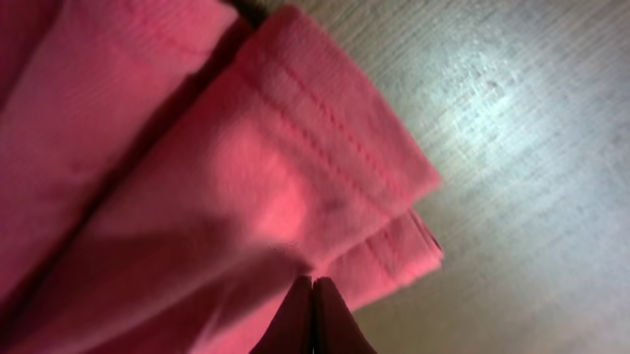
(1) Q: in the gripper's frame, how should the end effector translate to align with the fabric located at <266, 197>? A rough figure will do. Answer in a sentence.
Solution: To aim the arm at the fabric located at <266, 197>, jog it 1 centimetre to the left and 3 centimetres up.
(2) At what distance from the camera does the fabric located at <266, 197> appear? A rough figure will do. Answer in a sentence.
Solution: The distance from the camera to the fabric located at <266, 197> is 9 centimetres.
